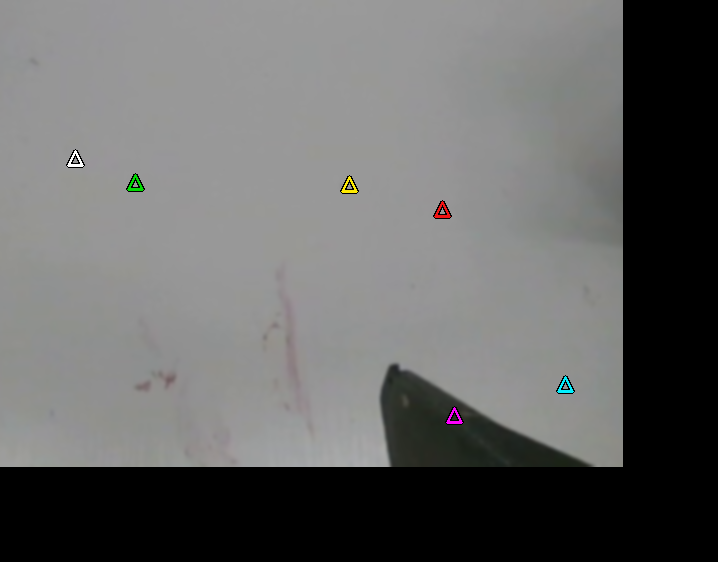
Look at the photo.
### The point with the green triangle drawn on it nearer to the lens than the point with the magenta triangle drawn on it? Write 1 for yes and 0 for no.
0

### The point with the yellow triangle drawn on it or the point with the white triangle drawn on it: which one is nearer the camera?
point with the white triangle drawn on it

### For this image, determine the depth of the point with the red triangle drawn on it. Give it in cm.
53.8

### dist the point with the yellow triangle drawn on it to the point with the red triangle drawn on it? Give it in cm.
7.2

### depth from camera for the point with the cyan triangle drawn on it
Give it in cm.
50.6

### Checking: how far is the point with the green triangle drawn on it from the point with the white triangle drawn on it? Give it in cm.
4.1

